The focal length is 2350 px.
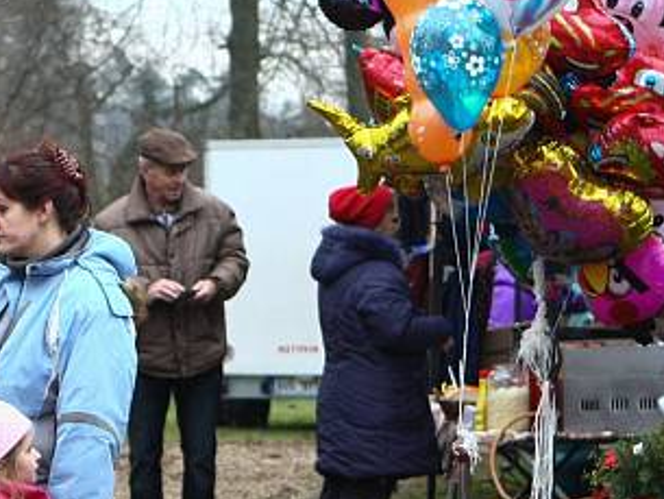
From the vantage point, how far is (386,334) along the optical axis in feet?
34.3

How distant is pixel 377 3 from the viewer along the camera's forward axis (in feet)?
26.0

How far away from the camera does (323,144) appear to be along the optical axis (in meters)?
20.2

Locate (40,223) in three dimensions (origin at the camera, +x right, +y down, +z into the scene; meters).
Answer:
(-0.80, -0.07, 6.41)

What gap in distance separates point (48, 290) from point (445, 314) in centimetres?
531

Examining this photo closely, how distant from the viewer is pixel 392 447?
10571 mm

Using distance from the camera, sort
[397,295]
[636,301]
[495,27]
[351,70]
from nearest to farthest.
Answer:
[495,27] → [636,301] → [397,295] → [351,70]

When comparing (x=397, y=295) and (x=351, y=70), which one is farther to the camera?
(x=351, y=70)

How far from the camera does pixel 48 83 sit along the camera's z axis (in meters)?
33.9

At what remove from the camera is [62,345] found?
629 centimetres

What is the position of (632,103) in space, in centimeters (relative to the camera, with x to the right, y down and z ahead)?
(101, -49, 799)

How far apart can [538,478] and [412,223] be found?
3.40 metres

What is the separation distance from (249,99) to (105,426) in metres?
21.9

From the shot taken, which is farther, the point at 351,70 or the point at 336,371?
the point at 351,70

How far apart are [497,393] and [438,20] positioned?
3.41m

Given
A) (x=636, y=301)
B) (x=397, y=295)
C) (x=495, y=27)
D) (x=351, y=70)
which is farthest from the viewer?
(x=351, y=70)

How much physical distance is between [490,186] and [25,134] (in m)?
23.6

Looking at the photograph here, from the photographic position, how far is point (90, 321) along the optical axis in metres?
6.28

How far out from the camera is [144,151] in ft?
37.4

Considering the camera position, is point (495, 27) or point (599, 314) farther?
point (599, 314)

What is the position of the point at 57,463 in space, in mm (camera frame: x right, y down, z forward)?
(-724, 563, 6154)

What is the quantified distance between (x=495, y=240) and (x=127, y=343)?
3.09m

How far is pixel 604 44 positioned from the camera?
7.95m
